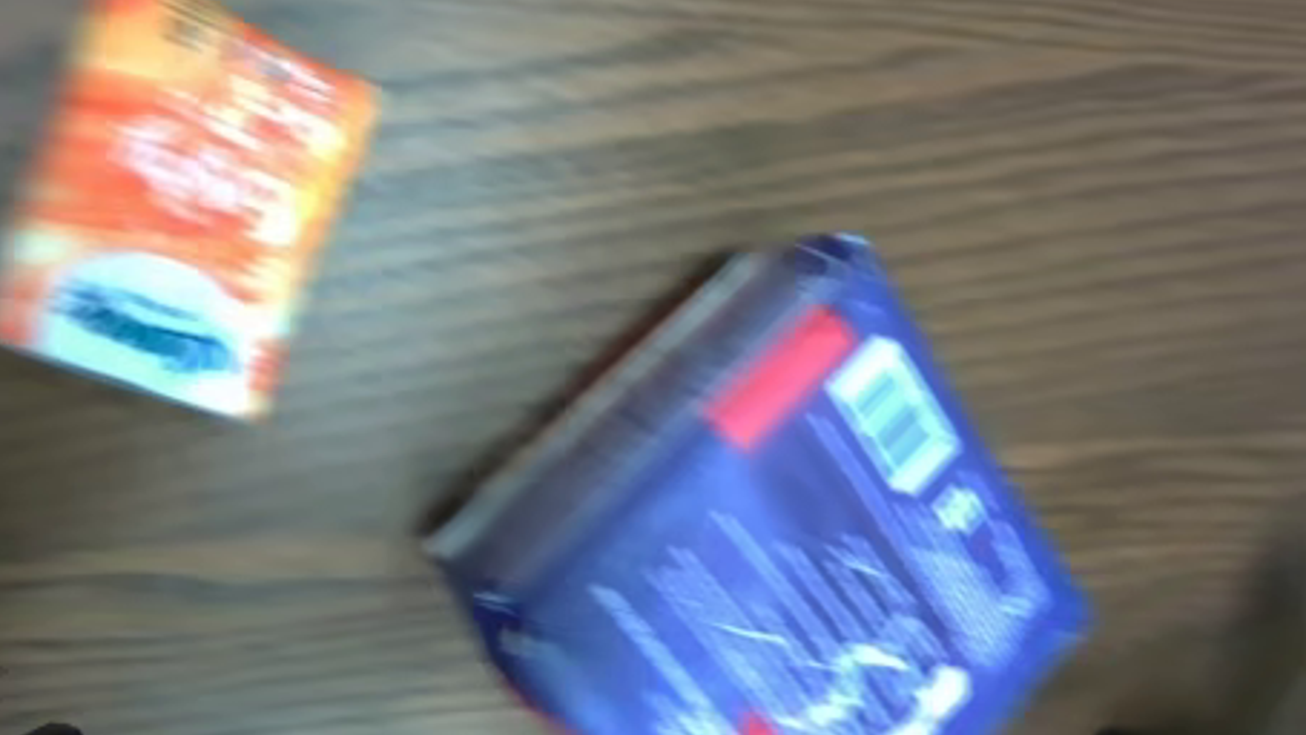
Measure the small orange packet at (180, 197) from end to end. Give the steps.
Actual size ~ 7.2 cm
Opposite edges: (113, 379), (245, 24)
Size in pixels = sqrt((245 - 113)**2 + (379 - 24)**2) = 379 px
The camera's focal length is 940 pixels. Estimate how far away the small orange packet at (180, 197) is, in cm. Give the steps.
Depth = focal length * actual size / size in pixels = 940 * 7.2 / 379 = 17.9 cm
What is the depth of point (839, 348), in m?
0.201
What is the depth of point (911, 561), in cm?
21.6
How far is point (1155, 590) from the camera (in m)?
0.329
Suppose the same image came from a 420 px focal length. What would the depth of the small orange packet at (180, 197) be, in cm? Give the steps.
Depth = focal length * actual size / size in pixels = 420 * 7.2 / 379 = 8.0 cm
